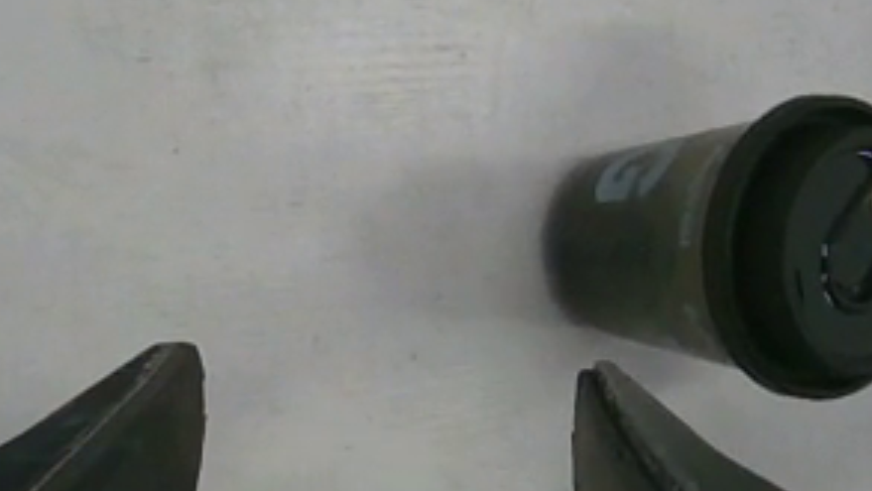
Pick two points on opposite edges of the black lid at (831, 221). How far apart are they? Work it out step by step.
Physical size ~ 8.5 cm
Endpoints: (801, 393), (852, 103)
Size in pixels = sqrt((852 - 801)**2 + (393 - 103)**2) = 294 px
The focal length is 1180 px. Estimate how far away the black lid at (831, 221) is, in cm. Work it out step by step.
Depth = focal length * physical size / size in pixels = 1180 * 8.5 / 294 = 34.1 cm
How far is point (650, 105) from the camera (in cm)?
43.4
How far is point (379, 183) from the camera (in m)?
0.366
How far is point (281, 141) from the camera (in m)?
0.346
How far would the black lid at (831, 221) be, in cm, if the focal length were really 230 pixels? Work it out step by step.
Depth = focal length * physical size / size in pixels = 230 * 8.5 / 294 = 6.6 cm
